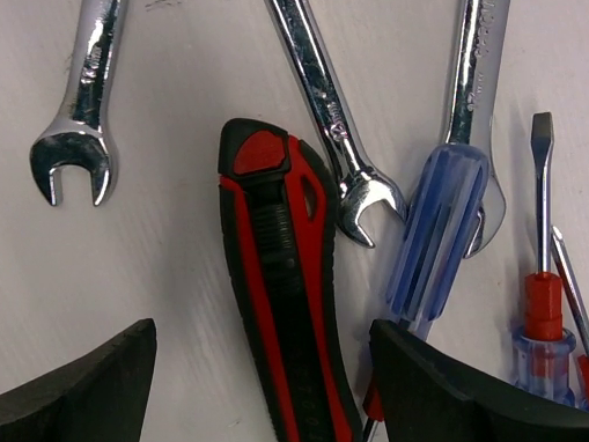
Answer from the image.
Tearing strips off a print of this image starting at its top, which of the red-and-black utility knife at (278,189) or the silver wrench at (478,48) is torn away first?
the silver wrench
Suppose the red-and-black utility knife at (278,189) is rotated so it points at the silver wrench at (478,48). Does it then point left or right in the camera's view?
right
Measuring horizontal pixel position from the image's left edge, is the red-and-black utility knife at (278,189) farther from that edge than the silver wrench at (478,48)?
no
